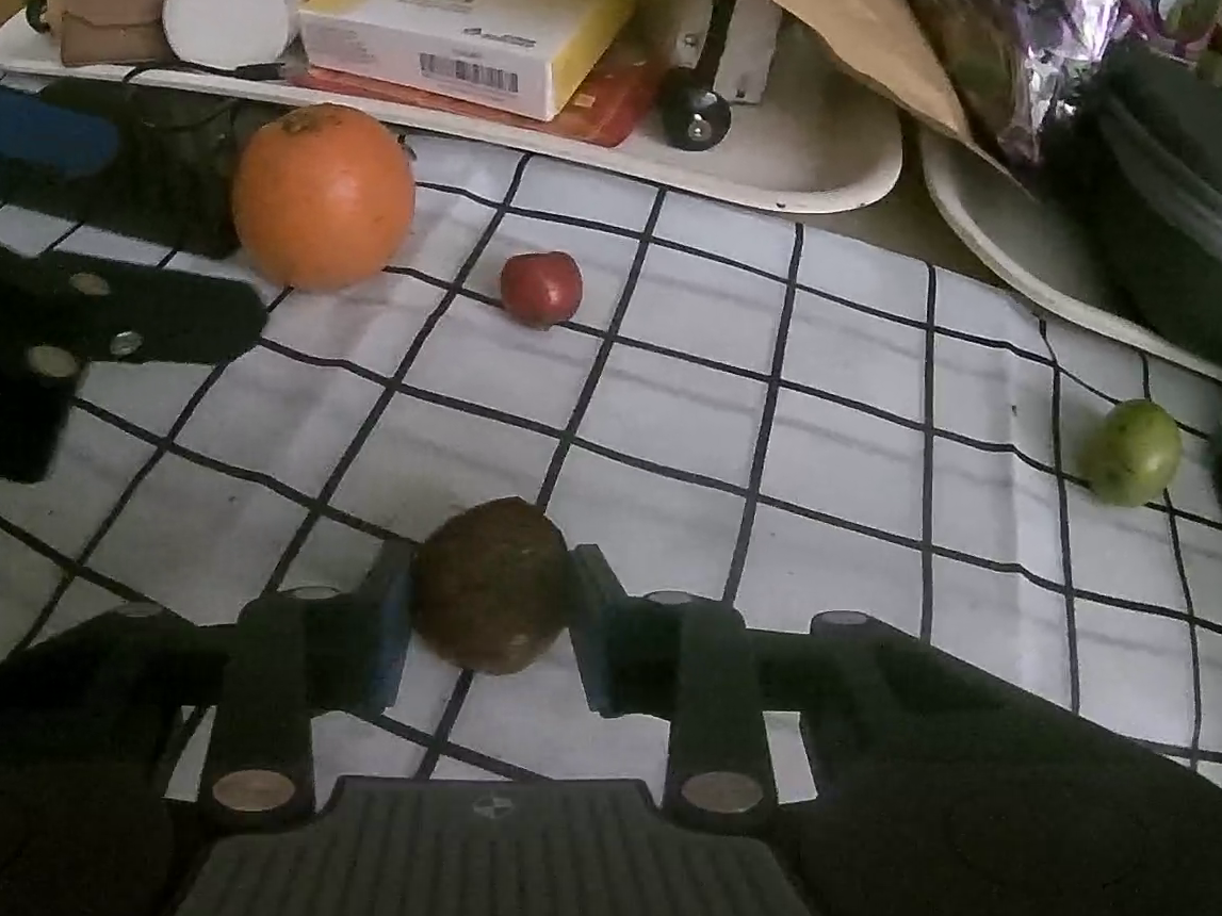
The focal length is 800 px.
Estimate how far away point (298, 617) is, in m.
0.093
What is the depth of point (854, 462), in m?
0.185
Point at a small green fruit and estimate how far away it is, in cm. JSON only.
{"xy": [1130, 458], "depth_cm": 16.3}
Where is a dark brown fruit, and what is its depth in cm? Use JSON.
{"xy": [491, 573], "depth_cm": 13.4}
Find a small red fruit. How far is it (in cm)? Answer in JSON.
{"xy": [539, 285], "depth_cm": 20.8}
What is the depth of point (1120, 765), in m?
0.045
